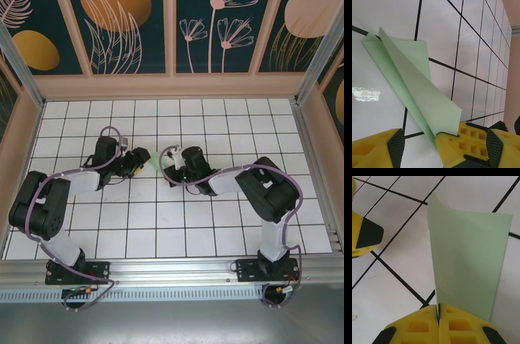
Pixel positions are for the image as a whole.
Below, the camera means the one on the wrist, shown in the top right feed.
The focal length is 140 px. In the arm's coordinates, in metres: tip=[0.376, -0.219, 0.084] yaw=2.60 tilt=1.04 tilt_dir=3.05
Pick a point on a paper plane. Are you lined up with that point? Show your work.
Paper plane: at (419, 84)
Spot straight below the gripper: (381, 116)
Offset right in the picture ≈ 0.017 m
Offset up in the picture ≈ 0.031 m
Picture right, in the arm's axes = (cos(yaw), sin(yaw)) = (cos(2.60), sin(2.60)) = (-0.857, 0.516)
Picture up, in the arm's axes = (-sin(yaw), cos(yaw)) = (-0.516, -0.857)
Move = offset right × picture right + offset up × picture up = 0.017 × (-0.857, 0.516) + 0.031 × (-0.516, -0.857) = (-0.031, -0.018) m
New position = tip + move = (0.376, -0.219) + (-0.031, -0.018) = (0.345, -0.237) m
Length of the move = √((-0.031)² + (-0.018)²) = 0.036 m
Lined up (within 0.02 m)? 0.036 ≥ 0.02, so no
